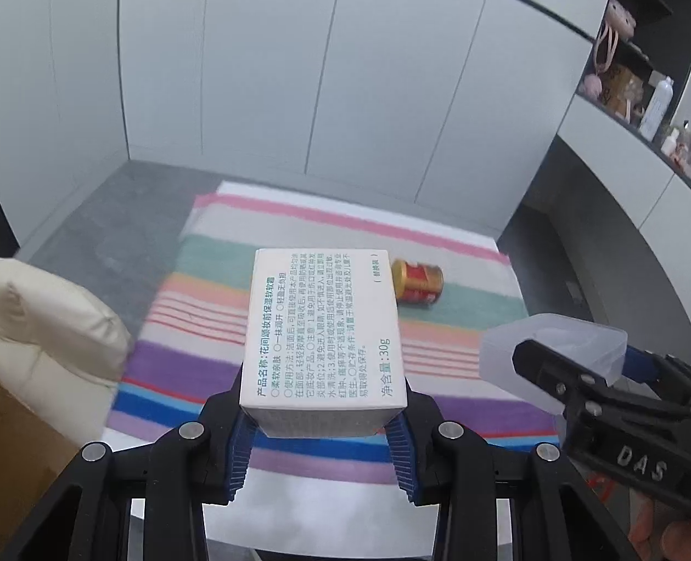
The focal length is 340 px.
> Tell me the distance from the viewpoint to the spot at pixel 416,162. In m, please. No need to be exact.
About 1.24 metres
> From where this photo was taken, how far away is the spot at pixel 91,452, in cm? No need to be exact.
About 6 centimetres
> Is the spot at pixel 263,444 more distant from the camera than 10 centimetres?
Yes
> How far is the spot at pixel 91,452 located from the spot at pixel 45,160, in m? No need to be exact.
About 1.33 metres
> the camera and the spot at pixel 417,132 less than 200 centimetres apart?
Yes
